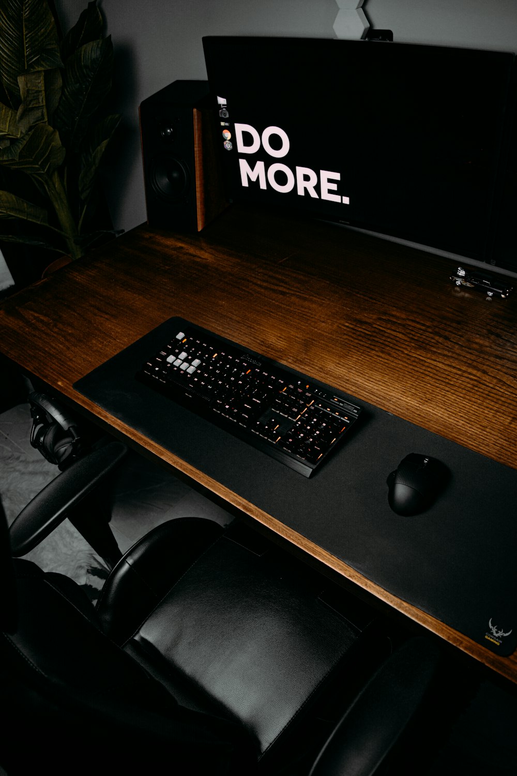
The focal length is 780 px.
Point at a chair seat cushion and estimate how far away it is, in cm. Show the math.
Pixel: (245, 635)
Edges: (152, 607), (343, 667)
Size in pixels = sqrt((343 - 152)^2 + (667 - 607)^2) = 200 px
Actual size ≈ 35.1 cm
Distance = focal length * actual size / size in pixels = 780 * 35.1 / 200 = 136.9 cm
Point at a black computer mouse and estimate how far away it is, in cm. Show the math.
Pixel: (415, 483)
Edges: (393, 510), (437, 459)
Size in pixels = sqrt((437 - 393)^2 + (510 - 459)^2) = 67 px
Actual size ≈ 10.7 cm
Distance = focal length * actual size / size in pixels = 780 * 10.7 / 67 = 124.6 cm
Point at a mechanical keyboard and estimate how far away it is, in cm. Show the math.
Pixel: (251, 397)
Edges: (155, 353), (341, 440)
Size in pixels = sqrt((341 - 155)^2 + (440 - 353)^2) = 205 px
Actual size ≈ 36.9 cm
Distance = focal length * actual size / size in pixels = 780 * 36.9 / 205 = 140.4 cm
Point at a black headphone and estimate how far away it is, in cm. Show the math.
Pixel: (54, 431)
Edges: (33, 391), (70, 463)
Size in pixels = sqrt((70 - 33)^2 + (463 - 391)^2) = 81 px
Actual size ≈ 17.4 cm
Distance = focal length * actual size / size in pixels = 780 * 17.4 / 81 = 167.6 cm
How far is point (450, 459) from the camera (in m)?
1.30
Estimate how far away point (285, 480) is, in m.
1.31
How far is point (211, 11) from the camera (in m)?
1.79
